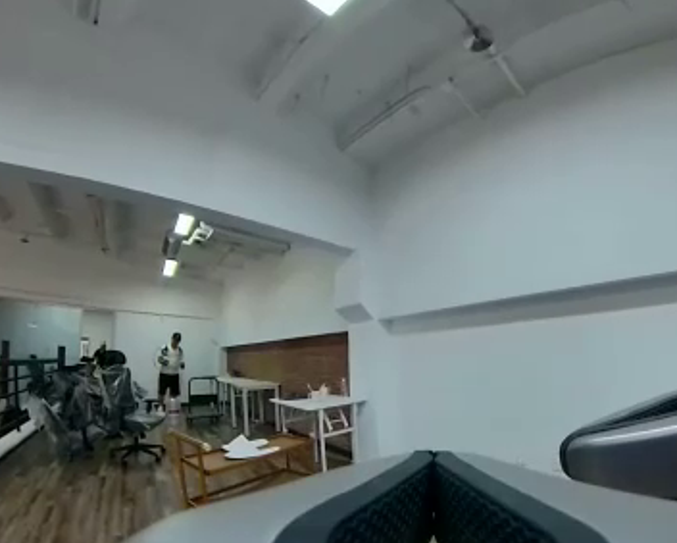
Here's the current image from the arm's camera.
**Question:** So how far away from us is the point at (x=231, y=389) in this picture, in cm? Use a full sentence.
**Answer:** The point at (x=231, y=389) sits 486.4 cm from the camera.

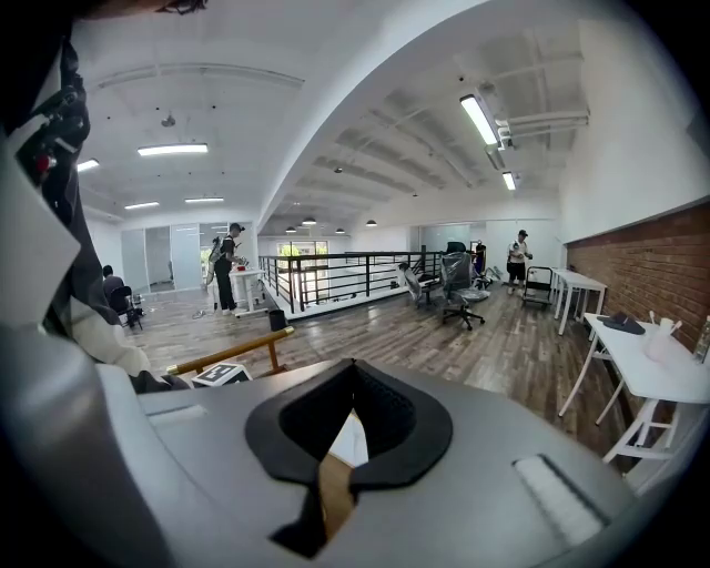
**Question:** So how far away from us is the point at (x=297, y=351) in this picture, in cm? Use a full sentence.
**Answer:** The point at (x=297, y=351) sits 169.7 cm from the camera.

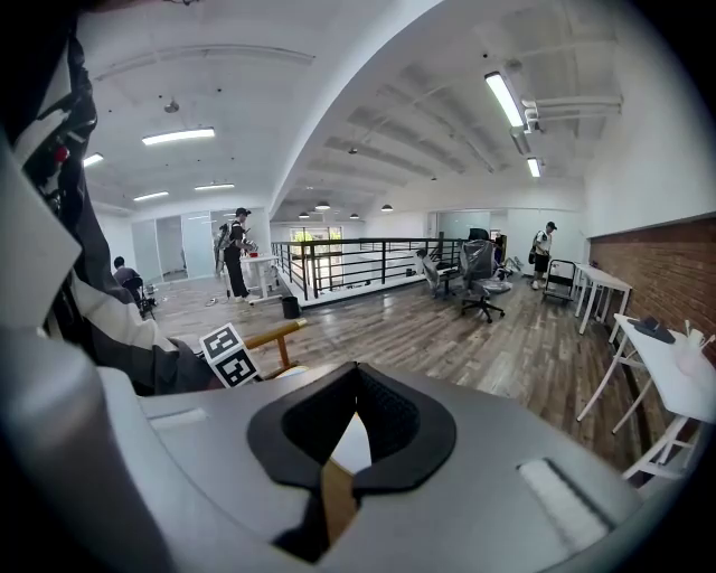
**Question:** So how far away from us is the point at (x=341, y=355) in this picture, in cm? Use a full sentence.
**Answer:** The point at (x=341, y=355) sits 147.1 cm from the camera.

